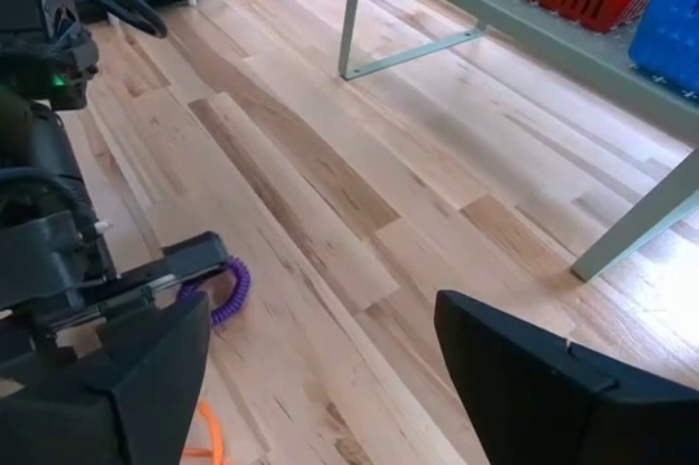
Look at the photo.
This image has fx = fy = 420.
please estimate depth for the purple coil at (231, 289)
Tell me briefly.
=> The purple coil at (231, 289) sits about 0.296 m away.
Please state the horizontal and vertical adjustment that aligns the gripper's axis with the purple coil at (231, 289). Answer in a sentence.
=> It's 0.054 m to the left and 0.086 m down in the gripper's frame.
